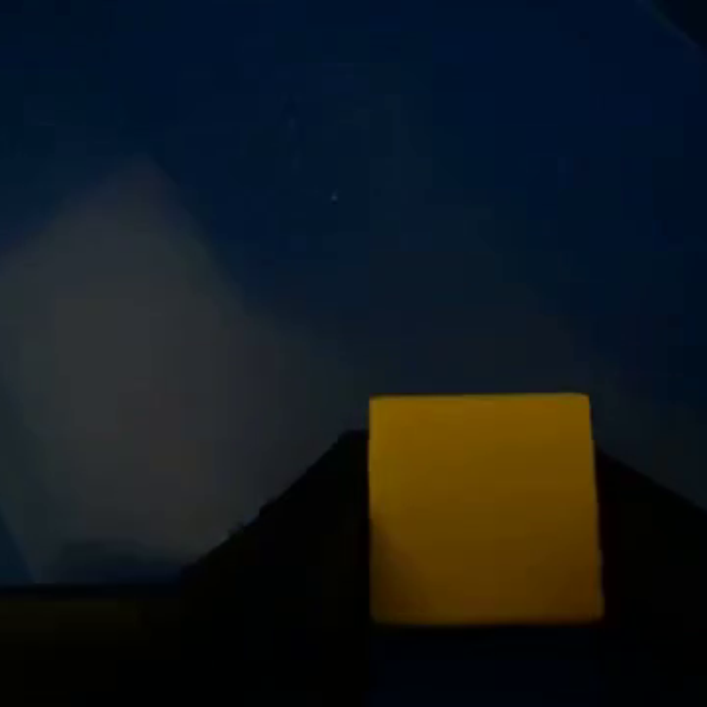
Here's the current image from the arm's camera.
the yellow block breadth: 0.03 m
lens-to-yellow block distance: 0.09 m
